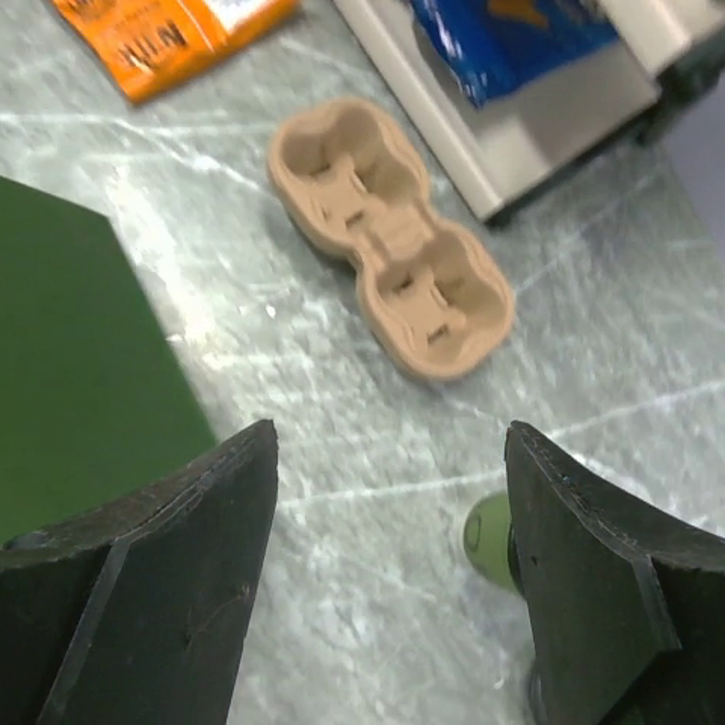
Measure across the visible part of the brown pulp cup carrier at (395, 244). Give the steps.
Real span ≈ 21.4 cm
Endpoints: (304, 114), (479, 363)
Apparent span = sqrt((479 - 304)^2 + (363 - 114)^2) = 304 px
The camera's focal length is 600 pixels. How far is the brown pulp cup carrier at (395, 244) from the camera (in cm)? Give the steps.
Depth = focal length * real span / apparent span = 600 * 21.4 / 304 = 42.2 cm
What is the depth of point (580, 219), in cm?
56.4
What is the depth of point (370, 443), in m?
0.45
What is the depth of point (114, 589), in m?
0.07
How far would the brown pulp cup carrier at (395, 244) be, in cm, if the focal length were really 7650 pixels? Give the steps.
Depth = focal length * real span / apparent span = 7650 * 21.4 / 304 = 538.5 cm
